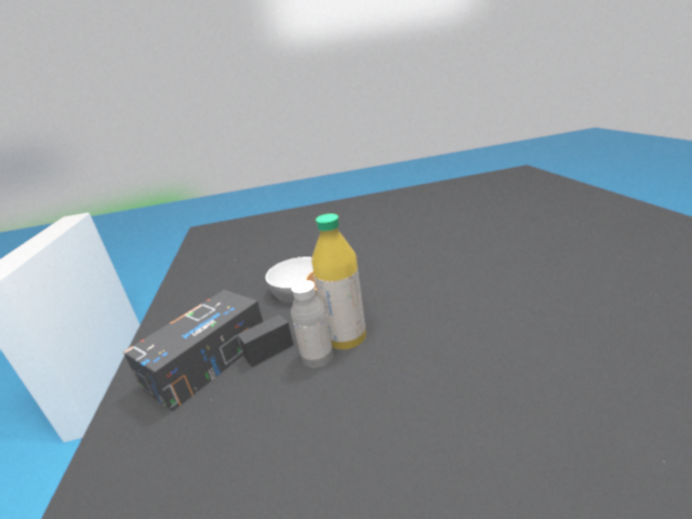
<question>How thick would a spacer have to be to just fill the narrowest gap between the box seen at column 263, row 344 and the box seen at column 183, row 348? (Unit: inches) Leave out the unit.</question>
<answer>0.3</answer>
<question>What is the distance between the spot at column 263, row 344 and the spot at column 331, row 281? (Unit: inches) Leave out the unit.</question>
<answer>5.8</answer>
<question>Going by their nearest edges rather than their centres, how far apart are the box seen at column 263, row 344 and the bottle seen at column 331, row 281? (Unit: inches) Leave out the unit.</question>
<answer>2.0</answer>
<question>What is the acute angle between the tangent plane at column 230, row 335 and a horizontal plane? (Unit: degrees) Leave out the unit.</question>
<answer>90</answer>
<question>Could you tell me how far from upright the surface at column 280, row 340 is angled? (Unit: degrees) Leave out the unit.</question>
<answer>0</answer>
